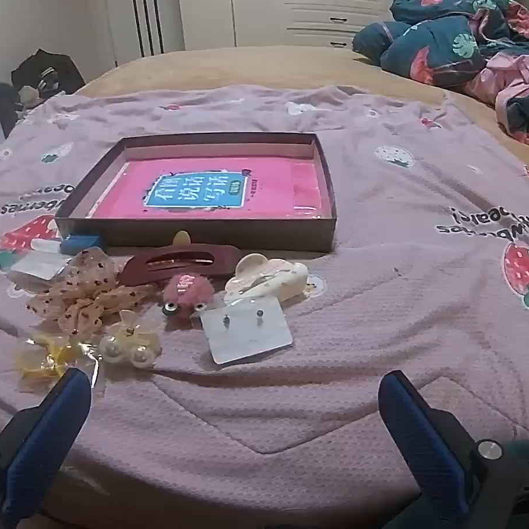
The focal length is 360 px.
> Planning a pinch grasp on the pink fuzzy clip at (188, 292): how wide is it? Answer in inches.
about 1.5 inches
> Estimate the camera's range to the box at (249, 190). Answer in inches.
about 17.2 inches
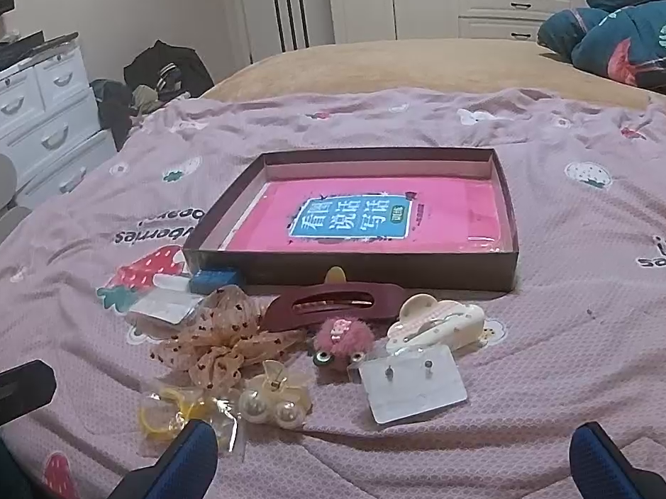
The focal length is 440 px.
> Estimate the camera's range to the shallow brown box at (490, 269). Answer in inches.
about 13.7 inches
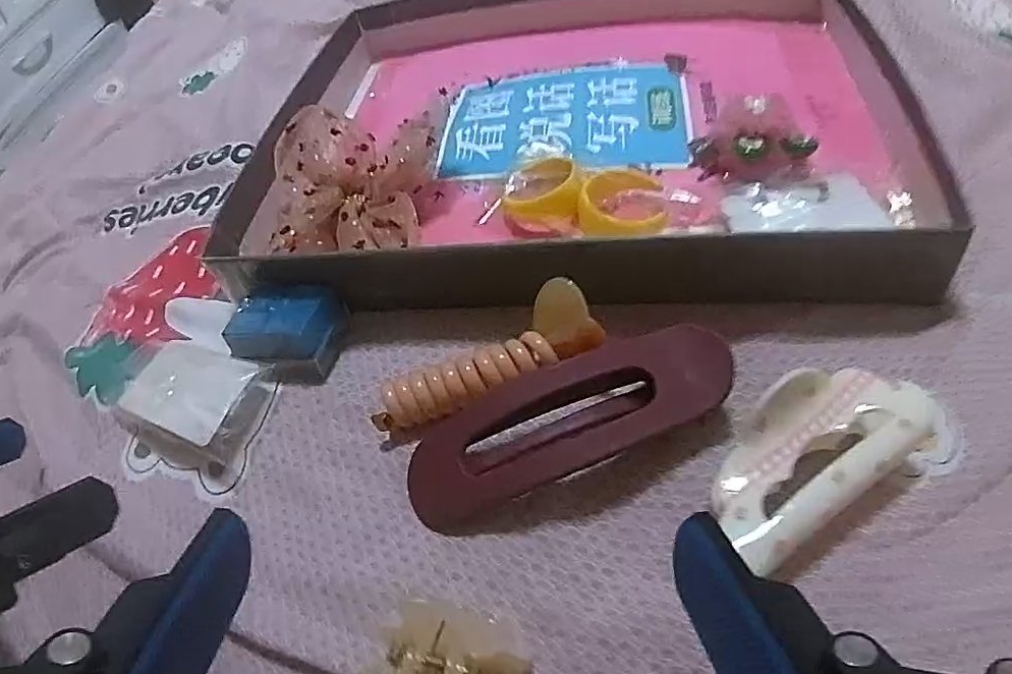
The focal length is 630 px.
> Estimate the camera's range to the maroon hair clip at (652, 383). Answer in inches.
about 7.0 inches
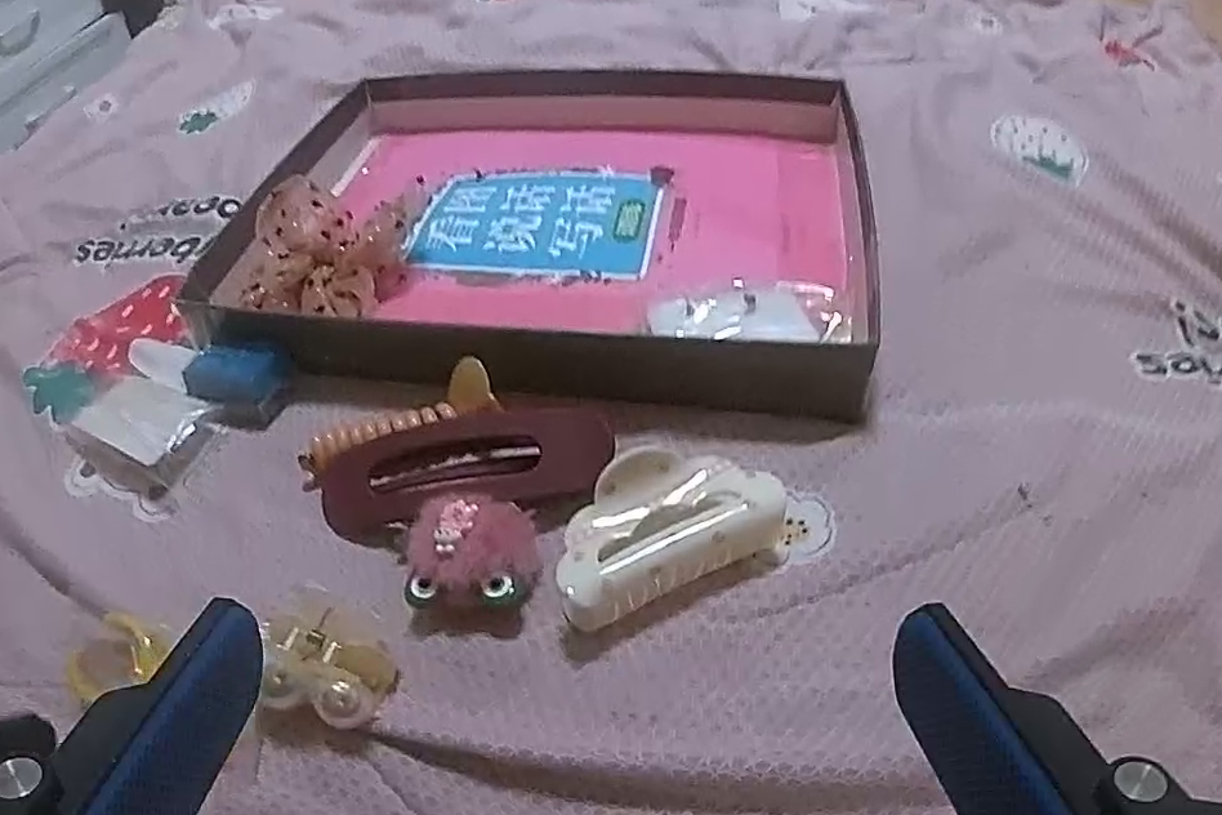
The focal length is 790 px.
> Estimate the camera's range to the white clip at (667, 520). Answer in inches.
about 9.4 inches
